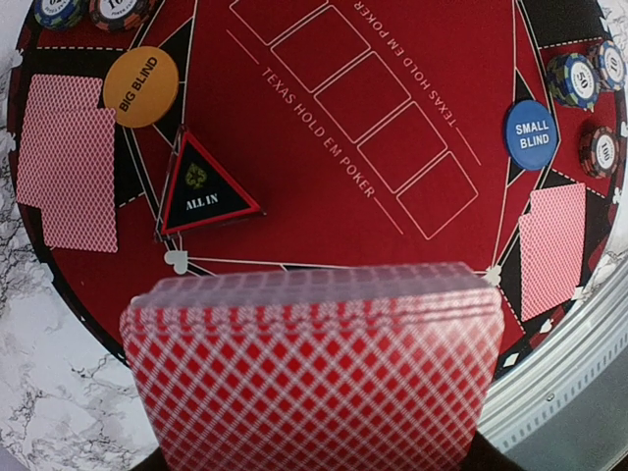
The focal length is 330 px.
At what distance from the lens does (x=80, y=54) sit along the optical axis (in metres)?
0.146

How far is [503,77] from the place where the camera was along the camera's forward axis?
0.577ft

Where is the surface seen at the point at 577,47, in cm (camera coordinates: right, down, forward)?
(20.0, -15.1, 17.2)

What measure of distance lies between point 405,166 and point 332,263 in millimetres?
72

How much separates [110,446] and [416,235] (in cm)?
32.5

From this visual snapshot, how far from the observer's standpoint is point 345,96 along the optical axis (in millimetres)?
172

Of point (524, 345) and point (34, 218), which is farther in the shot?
point (524, 345)

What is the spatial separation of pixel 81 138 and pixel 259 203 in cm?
12.1

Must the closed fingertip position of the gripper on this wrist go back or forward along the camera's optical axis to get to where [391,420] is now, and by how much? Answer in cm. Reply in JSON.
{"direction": "back", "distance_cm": 4.2}

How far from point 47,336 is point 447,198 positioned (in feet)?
1.020

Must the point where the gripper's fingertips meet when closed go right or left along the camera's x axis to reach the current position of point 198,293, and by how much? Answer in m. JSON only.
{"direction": "left", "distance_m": 0.020}

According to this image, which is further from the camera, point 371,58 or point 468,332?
point 371,58

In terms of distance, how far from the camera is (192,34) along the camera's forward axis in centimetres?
15.4

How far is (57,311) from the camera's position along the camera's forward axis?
0.189 metres

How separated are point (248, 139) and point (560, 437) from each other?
47.5 centimetres

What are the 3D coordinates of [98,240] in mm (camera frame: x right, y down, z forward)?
(-140, -1, 178)

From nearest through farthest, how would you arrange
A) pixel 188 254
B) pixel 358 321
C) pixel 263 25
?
pixel 358 321, pixel 263 25, pixel 188 254

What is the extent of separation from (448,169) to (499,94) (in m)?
0.064

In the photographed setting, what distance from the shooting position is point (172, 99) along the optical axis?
0.160m

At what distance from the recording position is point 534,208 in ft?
0.662

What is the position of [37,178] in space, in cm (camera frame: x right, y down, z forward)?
(-18.7, -4.3, 16.2)

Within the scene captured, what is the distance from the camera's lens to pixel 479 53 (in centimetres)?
17.1

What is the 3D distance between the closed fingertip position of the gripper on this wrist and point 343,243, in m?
0.115

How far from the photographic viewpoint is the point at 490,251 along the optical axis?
0.677 feet

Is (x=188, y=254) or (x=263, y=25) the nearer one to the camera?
(x=263, y=25)

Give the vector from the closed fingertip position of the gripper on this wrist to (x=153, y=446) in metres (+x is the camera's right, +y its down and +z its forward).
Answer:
(-0.148, 0.128, 0.137)

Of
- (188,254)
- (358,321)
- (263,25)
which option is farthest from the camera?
(188,254)
